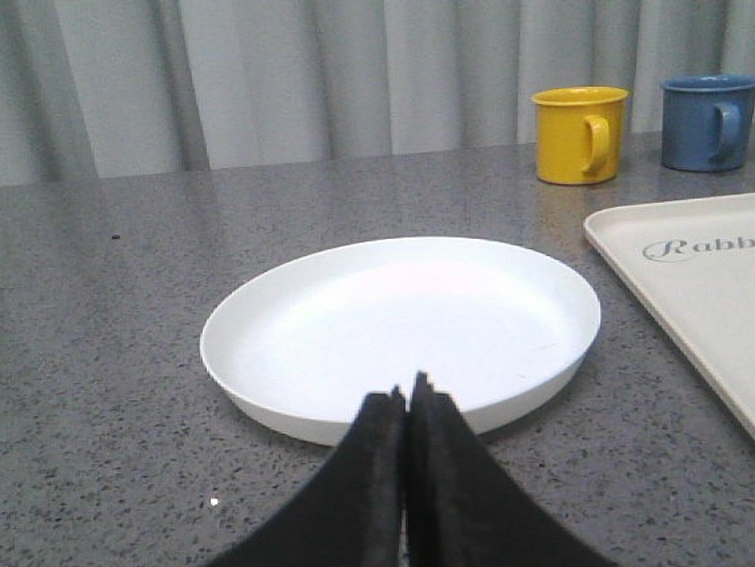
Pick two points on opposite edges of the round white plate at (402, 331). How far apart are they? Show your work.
Real size ≈ 17.3 cm
Edge pixels: (201, 356), (601, 321)
Size in the image = √((601 - 201)² + (356 - 321)²) = 402 px
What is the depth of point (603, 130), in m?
0.51
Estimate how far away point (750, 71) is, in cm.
68.8
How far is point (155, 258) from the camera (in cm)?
46.7
